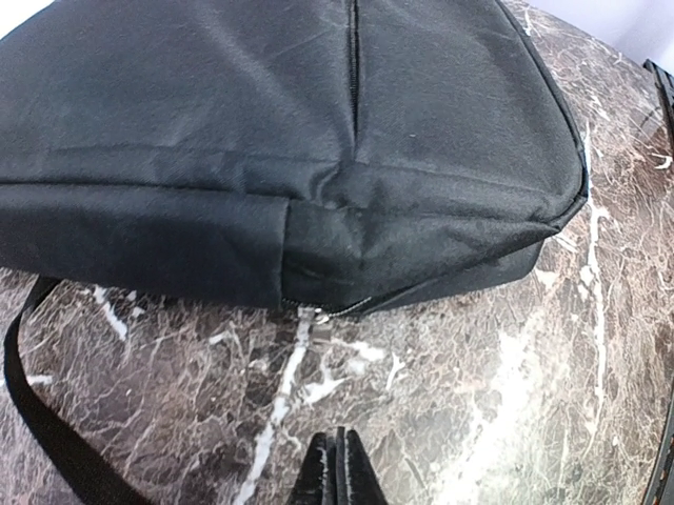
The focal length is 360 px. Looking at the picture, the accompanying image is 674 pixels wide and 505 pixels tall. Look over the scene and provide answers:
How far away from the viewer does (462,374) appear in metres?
0.161

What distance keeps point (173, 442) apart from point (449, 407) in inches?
5.12

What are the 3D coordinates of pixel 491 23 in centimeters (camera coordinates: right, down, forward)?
(10.0, -14.1, 17.5)

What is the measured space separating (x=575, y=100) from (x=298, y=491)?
39.9 cm

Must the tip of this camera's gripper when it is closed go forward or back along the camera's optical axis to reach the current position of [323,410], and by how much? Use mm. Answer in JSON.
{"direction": "forward", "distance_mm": 60}

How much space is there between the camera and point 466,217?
12.1 cm

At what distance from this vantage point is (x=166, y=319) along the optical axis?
172 millimetres

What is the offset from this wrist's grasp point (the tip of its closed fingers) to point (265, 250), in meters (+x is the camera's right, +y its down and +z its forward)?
(-0.023, -0.055, 0.024)

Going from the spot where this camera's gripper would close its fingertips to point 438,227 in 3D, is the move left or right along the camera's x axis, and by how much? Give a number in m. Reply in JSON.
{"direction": "right", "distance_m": 0.035}

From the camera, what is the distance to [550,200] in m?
0.125

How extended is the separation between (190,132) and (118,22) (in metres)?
0.112

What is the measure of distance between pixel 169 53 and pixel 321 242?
0.116 metres

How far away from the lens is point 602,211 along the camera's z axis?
0.704 ft

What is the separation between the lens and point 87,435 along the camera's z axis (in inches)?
5.44

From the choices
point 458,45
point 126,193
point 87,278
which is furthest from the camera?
point 458,45

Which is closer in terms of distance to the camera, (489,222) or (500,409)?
(489,222)

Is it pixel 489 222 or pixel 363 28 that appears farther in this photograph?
pixel 363 28

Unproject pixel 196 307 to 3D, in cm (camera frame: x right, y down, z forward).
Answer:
(-6.7, 2.8, 17.6)

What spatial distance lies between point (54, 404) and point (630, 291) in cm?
35.6

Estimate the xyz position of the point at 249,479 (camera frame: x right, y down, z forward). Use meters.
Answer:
(-0.035, 0.099, 0.136)

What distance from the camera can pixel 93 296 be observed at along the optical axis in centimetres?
17.6

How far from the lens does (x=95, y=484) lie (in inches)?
4.96

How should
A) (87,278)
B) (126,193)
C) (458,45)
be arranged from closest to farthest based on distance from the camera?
(126,193) → (87,278) → (458,45)

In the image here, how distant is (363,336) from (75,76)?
0.194 metres

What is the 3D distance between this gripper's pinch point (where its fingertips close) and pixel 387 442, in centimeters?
6.6

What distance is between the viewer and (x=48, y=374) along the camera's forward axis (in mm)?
151

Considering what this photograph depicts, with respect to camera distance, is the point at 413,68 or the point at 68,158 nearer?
the point at 68,158
